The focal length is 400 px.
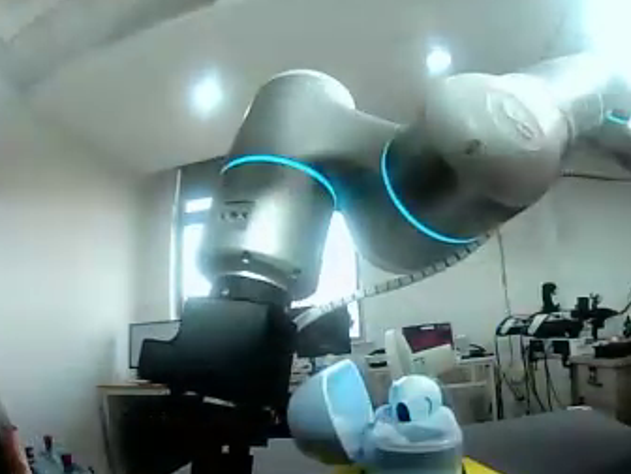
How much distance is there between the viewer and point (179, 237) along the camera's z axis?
3312 millimetres

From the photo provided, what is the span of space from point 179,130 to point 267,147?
2791 millimetres

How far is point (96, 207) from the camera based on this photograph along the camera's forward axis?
273.3 cm

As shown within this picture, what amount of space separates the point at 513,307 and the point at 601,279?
2.416 ft

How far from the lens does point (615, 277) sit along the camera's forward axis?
2.27 m

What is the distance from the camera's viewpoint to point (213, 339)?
23.8 centimetres

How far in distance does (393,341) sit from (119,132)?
248.6 centimetres

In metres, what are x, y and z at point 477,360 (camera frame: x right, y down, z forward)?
(0.924, 0.699, 2.048)

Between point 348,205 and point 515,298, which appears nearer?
point 348,205

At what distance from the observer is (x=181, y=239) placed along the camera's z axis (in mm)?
3329

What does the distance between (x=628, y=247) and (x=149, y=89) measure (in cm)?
352.5

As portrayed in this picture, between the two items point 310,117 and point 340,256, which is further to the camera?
point 340,256

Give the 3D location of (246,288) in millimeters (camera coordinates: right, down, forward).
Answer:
(-46, 32, 257)

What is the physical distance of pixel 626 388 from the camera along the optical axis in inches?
40.65

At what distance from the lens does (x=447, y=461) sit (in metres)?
0.09

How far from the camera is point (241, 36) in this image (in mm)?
1954

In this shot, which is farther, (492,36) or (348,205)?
(492,36)
